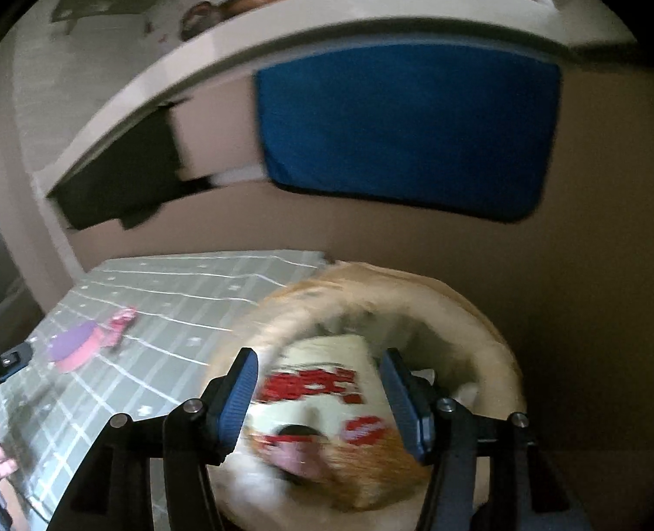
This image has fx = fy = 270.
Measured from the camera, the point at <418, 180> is 29.2 cm away.
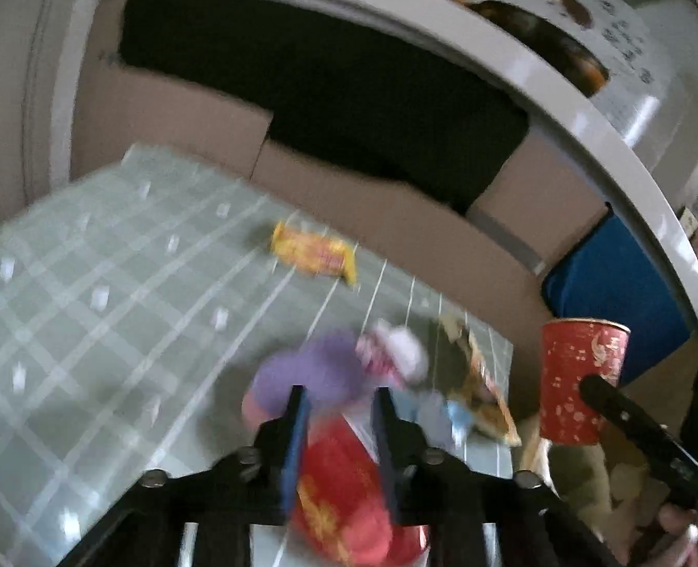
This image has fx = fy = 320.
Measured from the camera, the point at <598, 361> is 15.5 cm away.
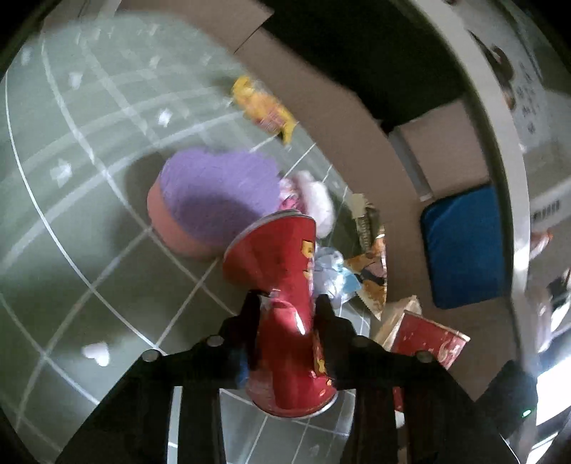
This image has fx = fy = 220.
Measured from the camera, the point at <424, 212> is 35.3 cm away.
